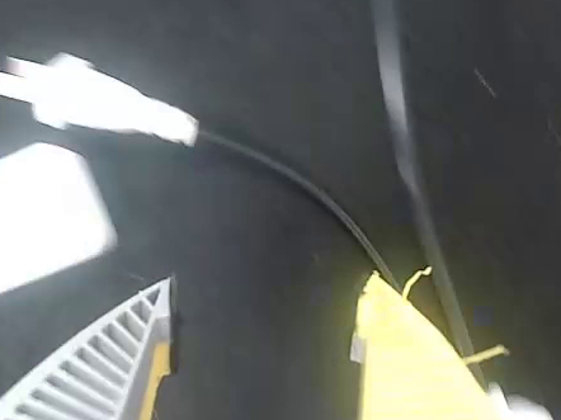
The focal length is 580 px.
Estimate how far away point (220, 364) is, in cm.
17.6
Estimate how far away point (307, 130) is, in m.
0.182
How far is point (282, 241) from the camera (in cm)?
17.9
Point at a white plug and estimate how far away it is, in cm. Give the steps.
Position in the image: (67, 91)
Edges: (6, 72), (195, 135)
Apparent size = √((195 − 6)² + (135 − 72)²) = 199 px
Real size ≈ 6.0 cm
Distance from the camera = focal length × real size / apparent size = 580 × 6.0 / 199 = 17.5 cm
